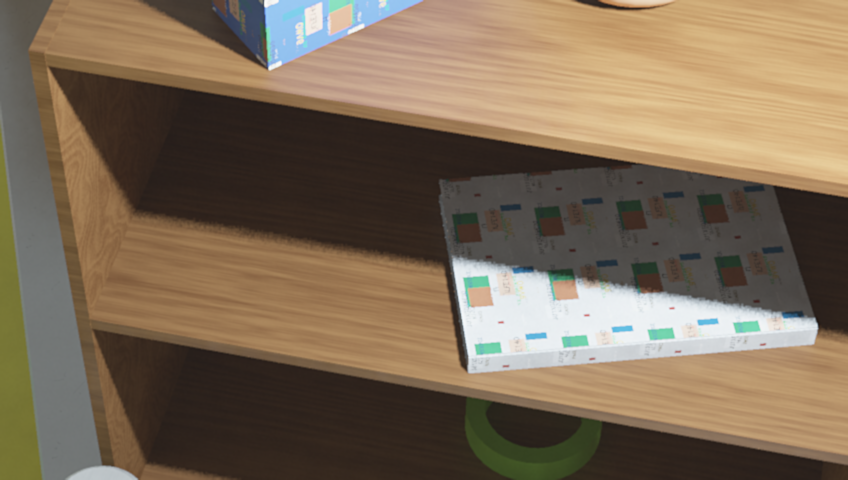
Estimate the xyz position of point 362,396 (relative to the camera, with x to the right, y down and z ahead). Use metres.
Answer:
(-0.047, 0.121, 1.569)

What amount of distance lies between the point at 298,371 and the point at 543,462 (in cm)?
21.3

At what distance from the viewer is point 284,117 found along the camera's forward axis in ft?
4.718

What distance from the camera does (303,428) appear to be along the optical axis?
1548 mm

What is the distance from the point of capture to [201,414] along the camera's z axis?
5.103 ft

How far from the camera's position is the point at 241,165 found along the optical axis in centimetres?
140.6

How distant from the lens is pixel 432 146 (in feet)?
4.664

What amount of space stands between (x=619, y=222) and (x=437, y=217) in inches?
4.85

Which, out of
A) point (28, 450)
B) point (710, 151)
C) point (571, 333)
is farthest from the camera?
point (28, 450)

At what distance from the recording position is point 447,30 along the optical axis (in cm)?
115.6

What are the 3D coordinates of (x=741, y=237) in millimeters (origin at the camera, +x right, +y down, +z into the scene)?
(210, -2, 1347)

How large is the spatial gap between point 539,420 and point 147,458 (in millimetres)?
299

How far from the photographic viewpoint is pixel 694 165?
109.5cm

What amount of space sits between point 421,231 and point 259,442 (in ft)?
0.864

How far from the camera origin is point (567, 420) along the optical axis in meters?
1.557

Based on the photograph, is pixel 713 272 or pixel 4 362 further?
pixel 4 362

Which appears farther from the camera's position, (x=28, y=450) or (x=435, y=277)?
(x=28, y=450)
